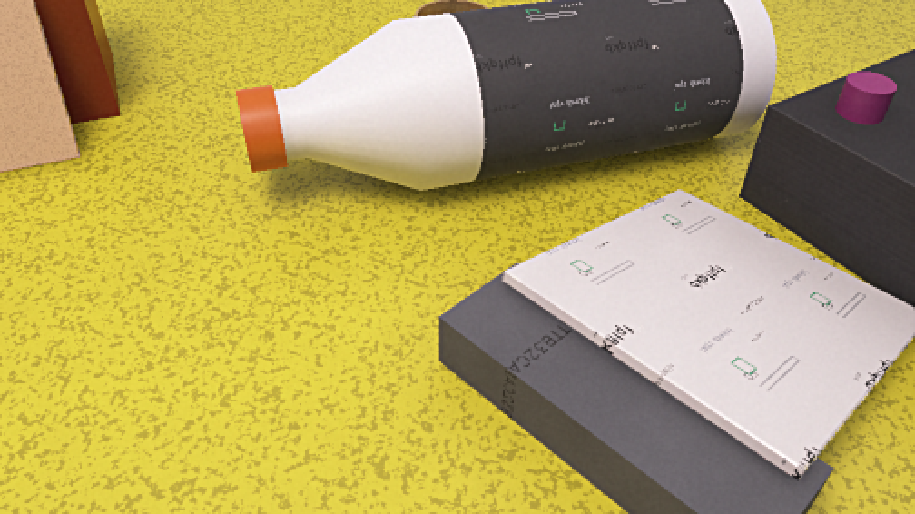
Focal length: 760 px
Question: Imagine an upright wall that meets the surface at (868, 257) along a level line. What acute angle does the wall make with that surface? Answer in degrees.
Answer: 0

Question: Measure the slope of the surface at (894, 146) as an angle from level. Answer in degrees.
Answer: 0

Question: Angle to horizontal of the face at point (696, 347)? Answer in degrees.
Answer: 12

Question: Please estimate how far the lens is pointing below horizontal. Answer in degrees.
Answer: 42

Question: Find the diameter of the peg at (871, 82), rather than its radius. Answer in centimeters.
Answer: 1.6

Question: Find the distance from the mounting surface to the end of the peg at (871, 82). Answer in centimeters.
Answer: 1.2

